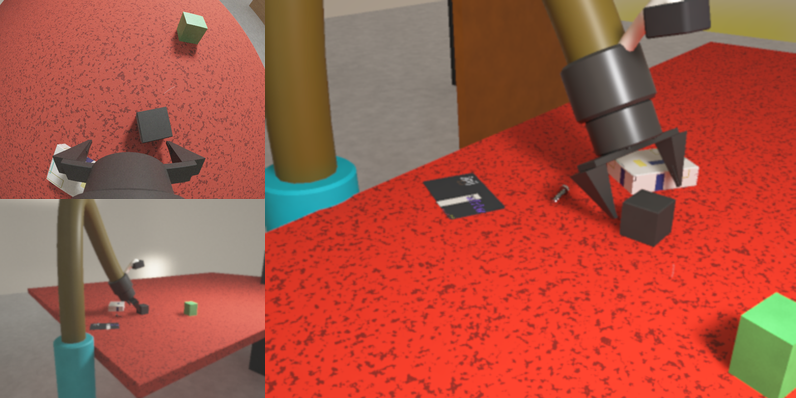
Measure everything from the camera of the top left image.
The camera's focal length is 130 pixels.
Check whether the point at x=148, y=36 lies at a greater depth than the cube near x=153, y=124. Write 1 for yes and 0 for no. 1
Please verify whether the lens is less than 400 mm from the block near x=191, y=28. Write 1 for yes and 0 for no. 1
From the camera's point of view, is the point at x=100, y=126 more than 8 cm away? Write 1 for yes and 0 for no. 1
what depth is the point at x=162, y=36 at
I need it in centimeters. Roughly 19.1 cm.
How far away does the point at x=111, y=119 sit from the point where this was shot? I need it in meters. I'd estimate 0.157 m.
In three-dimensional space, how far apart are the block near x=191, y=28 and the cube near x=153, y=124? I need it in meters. Roughly 0.152 m.
